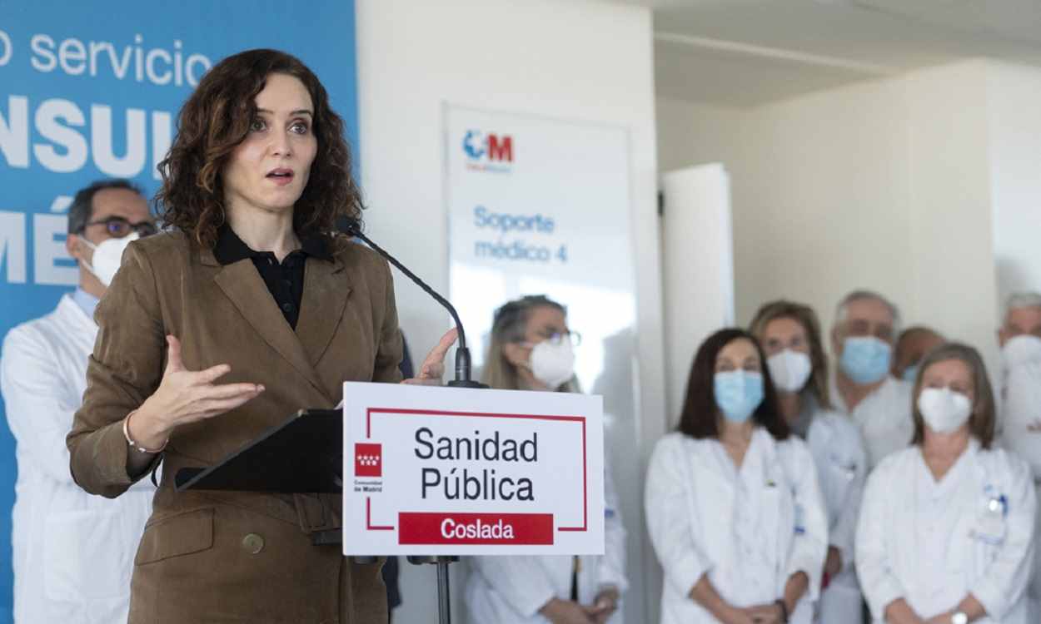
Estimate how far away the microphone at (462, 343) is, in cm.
194.2
